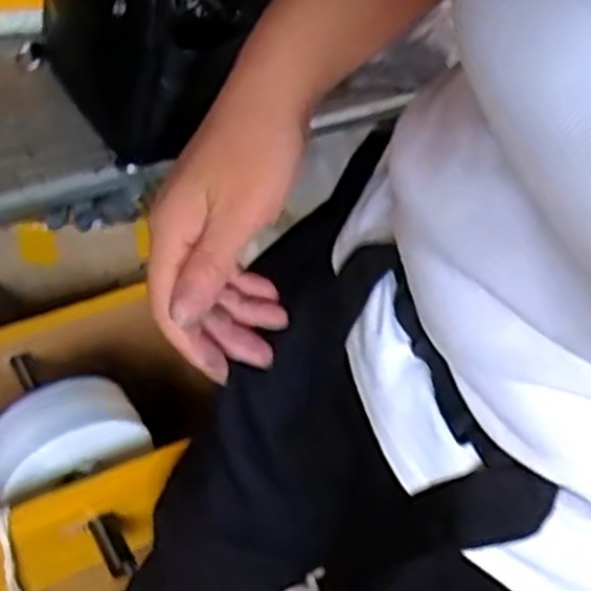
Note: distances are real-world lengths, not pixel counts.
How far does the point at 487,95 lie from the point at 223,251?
133 millimetres

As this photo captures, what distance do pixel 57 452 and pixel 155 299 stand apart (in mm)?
594

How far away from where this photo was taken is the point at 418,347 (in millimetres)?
396

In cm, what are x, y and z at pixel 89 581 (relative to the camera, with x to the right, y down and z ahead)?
(-24.7, 34.1, 98.9)

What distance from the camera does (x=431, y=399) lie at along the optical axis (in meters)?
0.396

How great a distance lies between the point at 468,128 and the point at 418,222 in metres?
0.043

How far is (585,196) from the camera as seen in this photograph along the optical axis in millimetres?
239

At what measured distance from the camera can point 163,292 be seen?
1.215ft

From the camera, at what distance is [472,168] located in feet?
1.093

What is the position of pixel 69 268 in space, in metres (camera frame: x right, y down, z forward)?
(-0.317, -0.038, 1.150)

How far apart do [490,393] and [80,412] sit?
0.669 metres

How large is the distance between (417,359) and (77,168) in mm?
366

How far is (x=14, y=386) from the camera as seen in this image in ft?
3.418

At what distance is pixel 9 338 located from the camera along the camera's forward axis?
101.4 cm

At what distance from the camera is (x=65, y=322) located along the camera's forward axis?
1050 millimetres

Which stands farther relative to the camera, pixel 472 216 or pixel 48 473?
pixel 48 473

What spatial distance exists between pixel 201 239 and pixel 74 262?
0.823 metres

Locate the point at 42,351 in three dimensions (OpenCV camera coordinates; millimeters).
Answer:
(-324, 72, 1048)

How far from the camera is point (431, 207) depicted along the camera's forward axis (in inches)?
13.73
